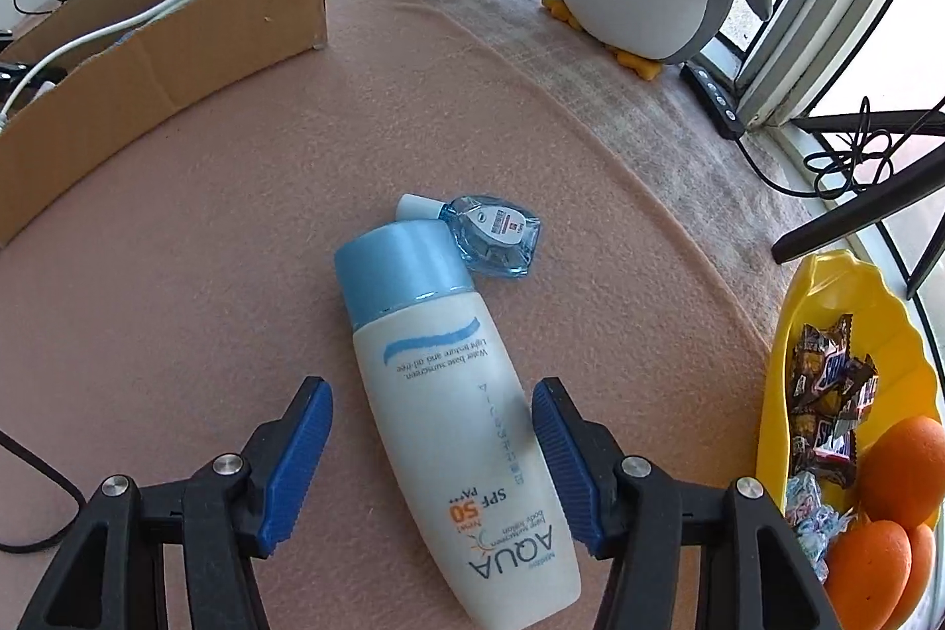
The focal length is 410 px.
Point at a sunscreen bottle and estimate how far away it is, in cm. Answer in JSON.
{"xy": [462, 416], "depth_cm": 11.1}
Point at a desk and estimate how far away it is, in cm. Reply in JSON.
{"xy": [197, 284], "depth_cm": 14.9}
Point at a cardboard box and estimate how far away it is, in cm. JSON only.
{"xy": [164, 38], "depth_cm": 13.9}
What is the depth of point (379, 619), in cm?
10.5
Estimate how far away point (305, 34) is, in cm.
19.5
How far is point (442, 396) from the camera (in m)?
0.113
